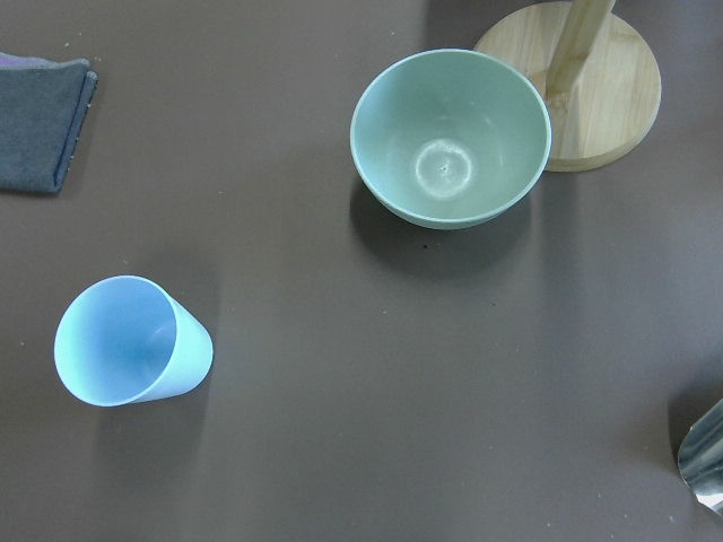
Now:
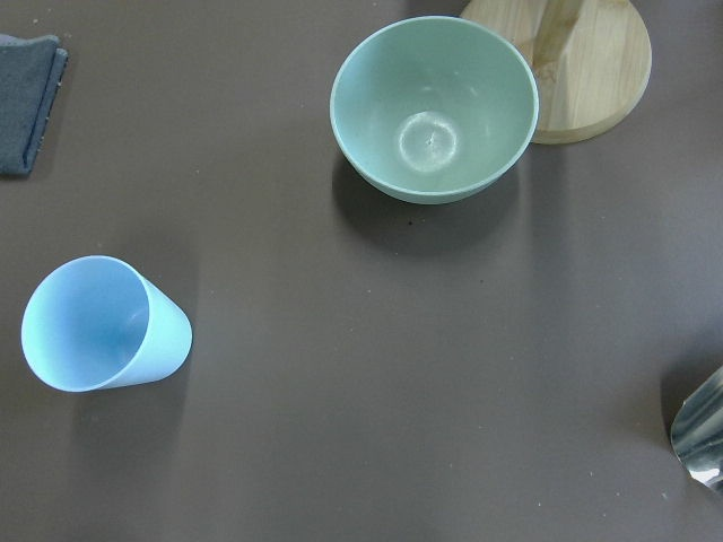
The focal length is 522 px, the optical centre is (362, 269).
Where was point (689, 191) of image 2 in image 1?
[698, 220]
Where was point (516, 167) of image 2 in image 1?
[529, 195]
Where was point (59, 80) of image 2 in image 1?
[89, 102]
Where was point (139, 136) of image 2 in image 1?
[165, 157]
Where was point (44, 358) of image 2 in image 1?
[76, 373]
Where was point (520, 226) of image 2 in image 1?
[532, 251]
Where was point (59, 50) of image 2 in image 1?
[89, 73]
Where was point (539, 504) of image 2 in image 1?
[548, 524]
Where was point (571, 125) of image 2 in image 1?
[582, 154]
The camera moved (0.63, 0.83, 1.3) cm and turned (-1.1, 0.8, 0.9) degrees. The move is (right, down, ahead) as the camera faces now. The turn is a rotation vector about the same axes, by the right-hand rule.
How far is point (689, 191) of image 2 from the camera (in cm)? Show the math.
In image 1: (698, 220)
Lens distortion: small
Corrected for the turn = (698, 220) rotated by (1.1, -0.8, -0.9) degrees = (688, 205)
Disparity in y = 205 - 191 = 14 px
Pixels from centre = 205 - 269 = -64 px
Depth = (focal length * move down - pixels from centre * move ahead) / disparity = (522 * 0.83 - (-64) * 1.3) / 14 = (433.26 - (-83.2)) / 14 = 516.46 / 14 = 36.9 cm
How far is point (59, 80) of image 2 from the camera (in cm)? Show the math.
In image 1: (89, 102)
Lens distortion: small
Corrected for the turn = (89, 102) rotated by (1.1, -0.8, -0.9) degrees = (75, 94)
Disparity in x = 75 - 59 = 16 px
Pixels from centre = 75 - 362 = -287 px
Depth = (focal length * move right - pixels from centre * move ahead) / disparity = (522 * 0.63 - (-287) * 1.3) / 16 = (328.86 - (-373.1)) / 16 = 701.96 / 16 = 43.9 cm
